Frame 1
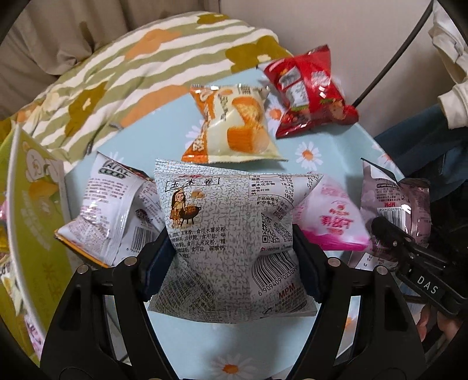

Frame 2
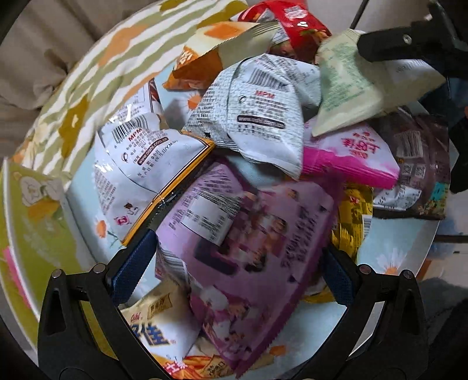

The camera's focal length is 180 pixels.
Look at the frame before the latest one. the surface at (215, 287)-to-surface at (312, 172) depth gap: 0.122 m
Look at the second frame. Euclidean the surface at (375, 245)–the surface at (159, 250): 0.191 m
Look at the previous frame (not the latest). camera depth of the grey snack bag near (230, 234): 0.087 m
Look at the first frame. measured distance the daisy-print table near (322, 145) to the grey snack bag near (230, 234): 0.186 m
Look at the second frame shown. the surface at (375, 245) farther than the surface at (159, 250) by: 0.032 m
